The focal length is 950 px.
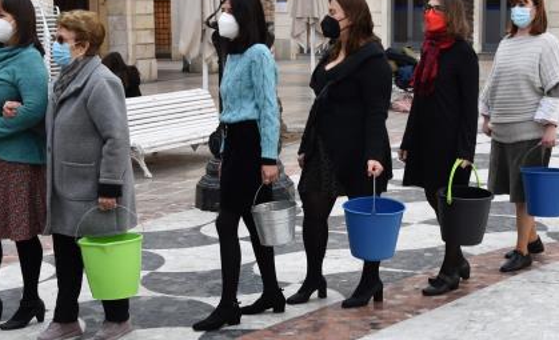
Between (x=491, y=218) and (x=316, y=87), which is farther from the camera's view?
(x=491, y=218)

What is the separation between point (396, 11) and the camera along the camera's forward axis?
3183cm

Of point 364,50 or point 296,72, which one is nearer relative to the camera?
point 364,50

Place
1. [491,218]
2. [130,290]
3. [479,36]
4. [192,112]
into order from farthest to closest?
[479,36] → [192,112] → [491,218] → [130,290]

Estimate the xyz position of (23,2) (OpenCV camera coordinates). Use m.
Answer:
(-1.27, -0.83, 4.63)

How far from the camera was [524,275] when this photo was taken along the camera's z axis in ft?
18.8

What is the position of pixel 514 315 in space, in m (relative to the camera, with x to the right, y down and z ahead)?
(1.21, 0.75, 4.99)

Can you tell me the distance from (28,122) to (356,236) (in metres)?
1.72

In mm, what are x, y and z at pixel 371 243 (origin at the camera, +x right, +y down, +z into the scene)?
(461, 366, 4802)

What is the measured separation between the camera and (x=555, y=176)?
18.2 ft

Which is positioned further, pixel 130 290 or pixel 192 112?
pixel 192 112

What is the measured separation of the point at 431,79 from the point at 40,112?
212 centimetres

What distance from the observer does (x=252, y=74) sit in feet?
15.5

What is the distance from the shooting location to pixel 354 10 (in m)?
4.90

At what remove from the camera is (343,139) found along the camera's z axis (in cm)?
498

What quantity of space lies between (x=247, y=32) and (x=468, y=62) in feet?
4.28

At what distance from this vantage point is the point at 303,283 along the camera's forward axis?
5.42 meters

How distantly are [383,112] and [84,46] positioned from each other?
1.54 meters

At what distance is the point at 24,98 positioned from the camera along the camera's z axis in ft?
15.0

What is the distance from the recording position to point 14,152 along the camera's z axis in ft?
15.3

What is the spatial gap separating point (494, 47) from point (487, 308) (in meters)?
25.9

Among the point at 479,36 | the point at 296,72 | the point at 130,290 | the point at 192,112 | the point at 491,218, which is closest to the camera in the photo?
the point at 130,290

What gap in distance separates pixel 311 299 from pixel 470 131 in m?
1.28
